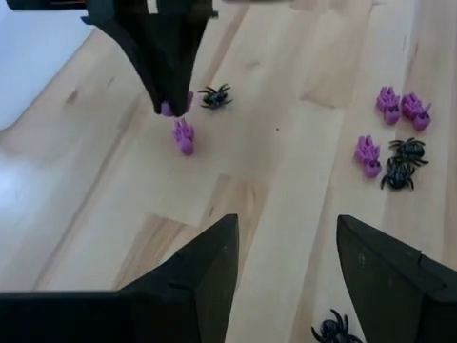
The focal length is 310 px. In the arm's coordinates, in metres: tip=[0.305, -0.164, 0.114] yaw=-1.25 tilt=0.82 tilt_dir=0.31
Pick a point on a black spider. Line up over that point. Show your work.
Black spider: at (212, 95)
Where the gripper would land: (274, 279)
Error right in the image ~ -0.055 m
Error up in the image ~ 0.165 m
Image right, in the arm's axes = (cos(yaw), sin(yaw)) = (cos(-1.25), sin(-1.25)) = (0.315, -0.949)
Image up, in the arm's axes = (-sin(yaw), cos(yaw)) = (0.949, 0.315)
Move = error right * image right + error up * image up = -0.055 * (0.315, -0.949) + 0.165 * (0.949, 0.315) = (0.139, 0.104) m
New position = tip + move = (0.305, -0.164) + (0.139, 0.104) = (0.444, -0.060) m
Distance to move = sqrt(0.139**2 + 0.104**2) = 0.174 m
Lined up before moving (within 0.02 m)? 0.174 >= 0.02, so no
